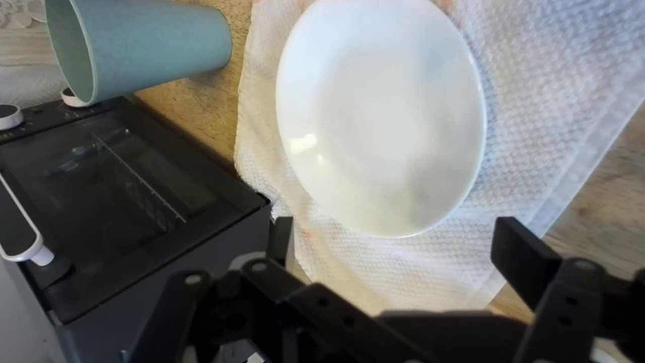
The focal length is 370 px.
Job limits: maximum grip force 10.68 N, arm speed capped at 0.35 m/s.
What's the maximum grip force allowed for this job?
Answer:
10.68 N
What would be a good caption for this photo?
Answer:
A robot gripper hovers near a white plate, with a cup and a black appliance close by.
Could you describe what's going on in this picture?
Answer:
A white plate rests on a white textured paper towel, with dark gripper fingers reaching in from the bottom edge. To the left, a blue-green cup lies on its side next to a black appliance with a dark window, a pale handle and knobs, which looks like a small toaster oven.
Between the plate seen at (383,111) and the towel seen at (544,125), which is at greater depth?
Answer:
the plate
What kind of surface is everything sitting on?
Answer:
It looks like a wood-toned tabletop, partly covered by a white textured sheet.
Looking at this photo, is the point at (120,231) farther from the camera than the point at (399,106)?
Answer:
yes
